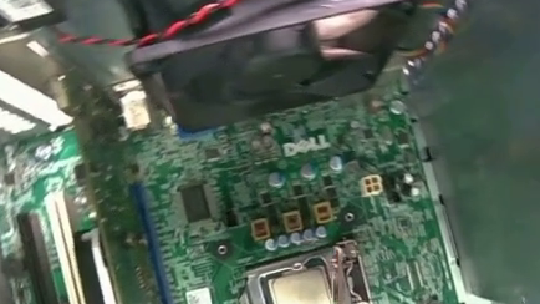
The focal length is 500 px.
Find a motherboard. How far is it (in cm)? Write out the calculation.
Location: (168, 252)
Edge pixels: (15, 302), (443, 245)
Span in pixels = sqrt((443 - 15)^2 + (302 - 245)^2) = 432 px
Actual span ≈ 24.5 cm
Depth = focal length * actual span / span in pixels = 500 * 24.5 / 432 = 28.4 cm
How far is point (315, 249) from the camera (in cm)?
28.1
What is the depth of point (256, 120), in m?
0.285
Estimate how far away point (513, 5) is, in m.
0.171
